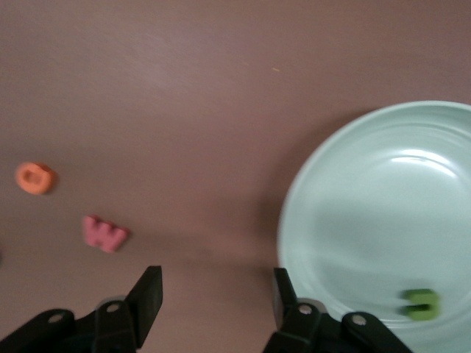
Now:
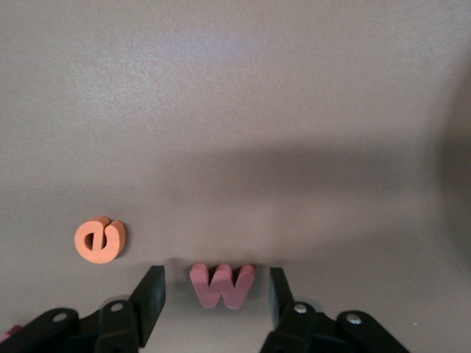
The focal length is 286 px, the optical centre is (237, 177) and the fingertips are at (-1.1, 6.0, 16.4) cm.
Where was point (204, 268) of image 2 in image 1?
[93, 217]
